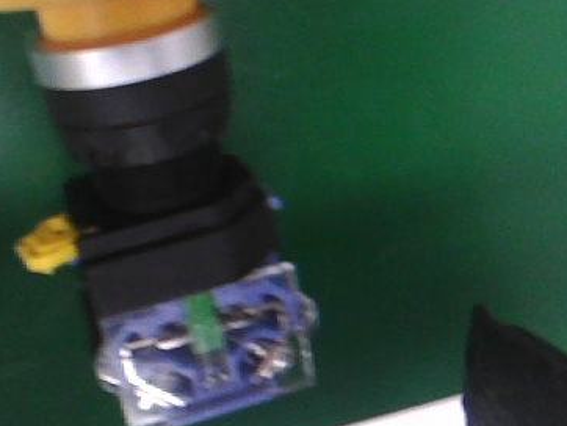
Report the depth value at point (x=328, y=422).
6.8 inches
distance from point (x=88, y=43) to point (x=127, y=132)?
0.5 inches
Let me know the depth of point (x=127, y=132).
4.1 inches
Nearer to camera: point (x=88, y=43), or point (x=119, y=379)?
point (x=88, y=43)
Let me know the depth of point (x=16, y=146).
5.0 inches
Where along the depth axis is point (x=154, y=271), counting from the camera?
4.4 inches
Point (x=224, y=118) is how far from the camera?
4.5 inches
